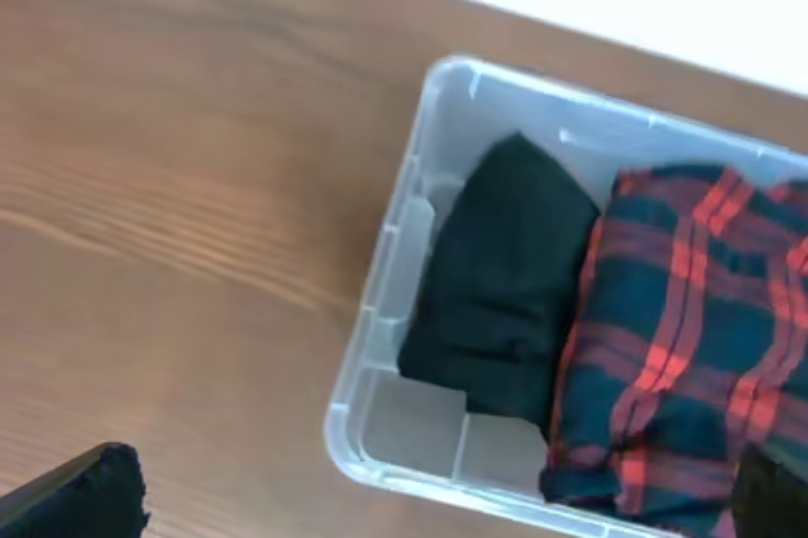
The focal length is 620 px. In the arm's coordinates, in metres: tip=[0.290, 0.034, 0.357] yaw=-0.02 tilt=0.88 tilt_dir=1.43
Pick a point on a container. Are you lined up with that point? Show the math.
Container: pixel (431, 452)
Spot straight below the gripper: (342, 514)
Error right in the picture ~ 0.061 m
Error up in the picture ~ 0.042 m
Picture right, in the arm's axes = (cos(yaw), sin(yaw)) = (cos(-0.02), sin(-0.02)) = (1.000, -0.020)
Picture up, in the arm's axes = (-sin(yaw), cos(yaw)) = (0.020, 1.000)
Move = error right * picture right + error up * picture up = 0.061 * (1.000, -0.020) + 0.042 * (0.020, 1.000) = (0.062, 0.041) m
New position = tip + move = (0.290, 0.034) + (0.062, 0.041) = (0.352, 0.075) m
Length of the move = sqrt(0.062**2 + 0.041**2) = 0.074 m
Lined up (within 0.02 m)? 0.074 >= 0.02, so no
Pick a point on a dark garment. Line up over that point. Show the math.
Dark garment: pixel (717, 353)
Spot straight below the gripper: (342, 514)
Error right in the picture ~ 0.226 m
Error up in the picture ~ 0.095 m
Picture right, in the arm's axes = (cos(yaw), sin(yaw)) = (cos(-0.02), sin(-0.02)) = (1.000, -0.020)
Picture up, in the arm's axes = (-sin(yaw), cos(yaw)) = (0.020, 1.000)
Move = error right * picture right + error up * picture up = 0.226 * (1.000, -0.020) + 0.095 * (0.020, 1.000) = (0.228, 0.090) m
New position = tip + move = (0.290, 0.034) + (0.228, 0.090) = (0.518, 0.124) m
Length of the move = sqrt(0.228**2 + 0.090**2) = 0.245 m
Lined up before the move (within 0.02 m)? 0.245 >= 0.02, so no
